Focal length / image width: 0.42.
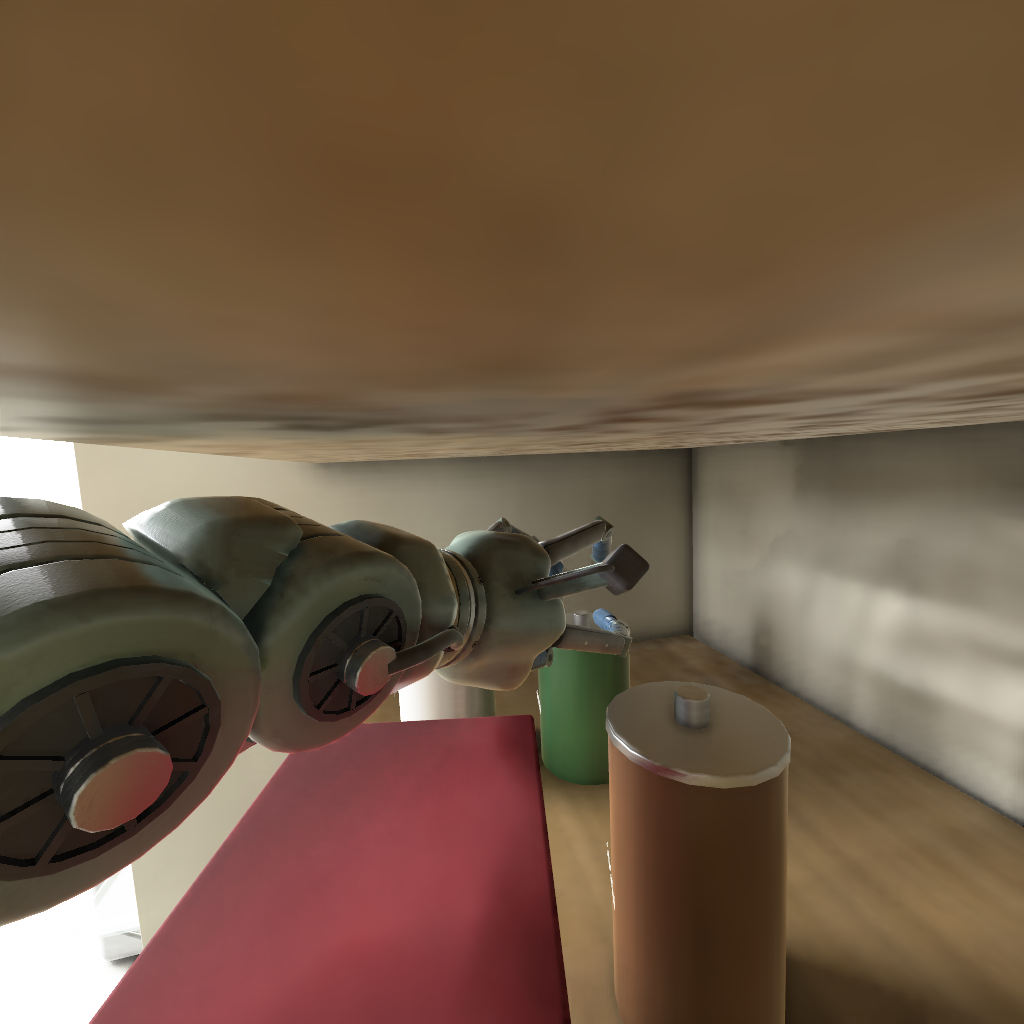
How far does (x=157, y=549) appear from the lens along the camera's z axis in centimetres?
12.3

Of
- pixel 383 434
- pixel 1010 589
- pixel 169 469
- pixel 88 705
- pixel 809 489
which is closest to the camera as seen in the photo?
pixel 88 705

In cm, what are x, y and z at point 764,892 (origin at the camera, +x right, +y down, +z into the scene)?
(10.4, 15.7, 19.1)

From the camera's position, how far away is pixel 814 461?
49.4cm

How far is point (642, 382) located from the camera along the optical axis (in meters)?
0.091

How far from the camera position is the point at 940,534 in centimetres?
38.1

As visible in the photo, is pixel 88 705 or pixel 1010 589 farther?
pixel 1010 589

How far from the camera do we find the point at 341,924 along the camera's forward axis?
114 mm

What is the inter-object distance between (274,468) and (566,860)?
0.511 meters

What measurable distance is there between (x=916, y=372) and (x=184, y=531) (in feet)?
0.571

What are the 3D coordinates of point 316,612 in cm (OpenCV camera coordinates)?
(-5.3, 2.7, 12.6)

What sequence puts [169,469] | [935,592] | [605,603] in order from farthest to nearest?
[605,603]
[169,469]
[935,592]

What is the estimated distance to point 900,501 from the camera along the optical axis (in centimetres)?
41.0

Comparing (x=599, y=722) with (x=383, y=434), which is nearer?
(x=383, y=434)

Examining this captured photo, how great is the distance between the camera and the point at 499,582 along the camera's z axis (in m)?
0.238

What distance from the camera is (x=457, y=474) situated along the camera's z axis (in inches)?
24.61

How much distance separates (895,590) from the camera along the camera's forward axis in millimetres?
420

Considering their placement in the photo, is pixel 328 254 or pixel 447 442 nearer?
pixel 328 254

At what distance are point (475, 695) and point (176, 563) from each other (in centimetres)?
32.9

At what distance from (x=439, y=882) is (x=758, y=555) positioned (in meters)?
0.566

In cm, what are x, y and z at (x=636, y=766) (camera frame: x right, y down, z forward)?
(5.4, 11.0, 20.1)

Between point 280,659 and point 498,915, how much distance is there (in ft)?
0.275

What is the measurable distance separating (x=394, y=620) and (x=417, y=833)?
0.064m
